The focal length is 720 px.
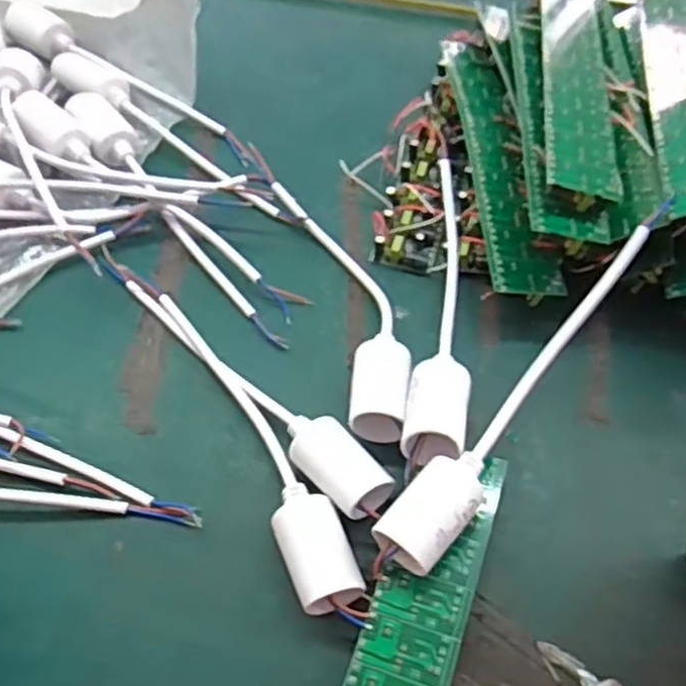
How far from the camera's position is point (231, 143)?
465mm

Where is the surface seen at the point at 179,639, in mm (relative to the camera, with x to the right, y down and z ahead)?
(-69, 125, 306)

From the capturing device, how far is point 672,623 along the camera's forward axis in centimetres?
30.7

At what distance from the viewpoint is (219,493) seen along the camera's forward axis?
0.34 meters

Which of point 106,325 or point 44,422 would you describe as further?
point 106,325

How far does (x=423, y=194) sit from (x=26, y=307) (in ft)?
0.76

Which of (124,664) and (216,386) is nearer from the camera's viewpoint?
(124,664)

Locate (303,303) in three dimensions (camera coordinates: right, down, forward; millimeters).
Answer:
(-21, -22, 393)

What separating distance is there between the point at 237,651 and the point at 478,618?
10.3 centimetres

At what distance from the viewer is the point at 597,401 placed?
0.37m

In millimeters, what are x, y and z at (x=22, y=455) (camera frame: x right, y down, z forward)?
(-149, 52, 338)

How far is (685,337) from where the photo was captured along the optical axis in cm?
39.6

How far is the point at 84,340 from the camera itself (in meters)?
0.38

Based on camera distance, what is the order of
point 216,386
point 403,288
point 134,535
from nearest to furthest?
point 134,535 → point 216,386 → point 403,288

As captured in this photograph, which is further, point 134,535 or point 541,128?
point 541,128

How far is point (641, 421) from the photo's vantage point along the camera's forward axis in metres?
0.36

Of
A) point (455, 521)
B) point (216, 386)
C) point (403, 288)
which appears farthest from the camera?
point (403, 288)

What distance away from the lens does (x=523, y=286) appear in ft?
1.20

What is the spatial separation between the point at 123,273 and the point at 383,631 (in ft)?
0.77

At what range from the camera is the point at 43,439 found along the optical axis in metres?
0.35

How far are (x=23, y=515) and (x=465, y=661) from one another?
8.07 inches

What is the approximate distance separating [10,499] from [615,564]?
273mm
